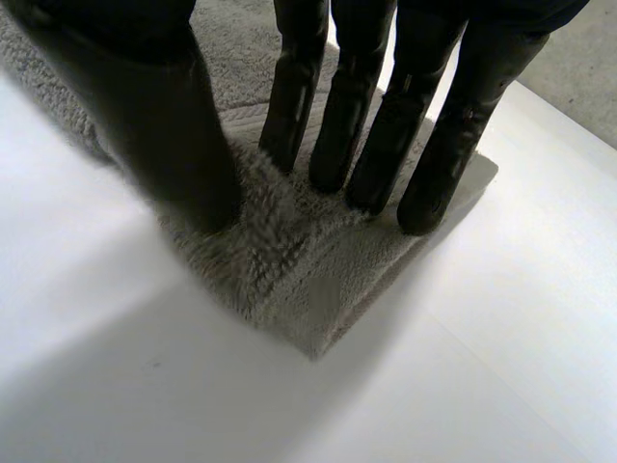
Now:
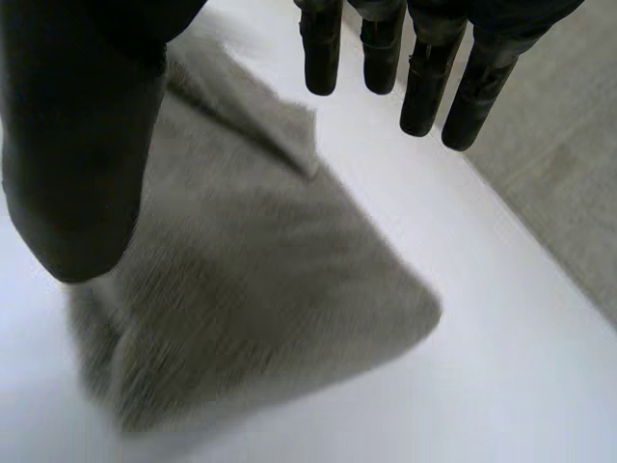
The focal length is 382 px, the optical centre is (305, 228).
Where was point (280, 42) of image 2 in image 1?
out of view
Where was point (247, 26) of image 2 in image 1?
out of view
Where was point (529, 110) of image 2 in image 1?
out of view
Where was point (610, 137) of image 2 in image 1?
out of view
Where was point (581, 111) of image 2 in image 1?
out of view
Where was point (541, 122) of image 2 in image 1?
out of view
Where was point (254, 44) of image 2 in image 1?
out of view
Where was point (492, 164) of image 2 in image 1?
out of view
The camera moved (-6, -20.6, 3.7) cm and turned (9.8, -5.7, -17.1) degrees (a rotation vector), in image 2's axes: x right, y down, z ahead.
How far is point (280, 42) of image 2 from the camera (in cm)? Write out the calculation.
In image 1: out of view, so can't triangulate
Depth ≈ 56.1 cm
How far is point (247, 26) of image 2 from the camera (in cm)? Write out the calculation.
In image 1: out of view, so can't triangulate
Depth ≈ 54.5 cm
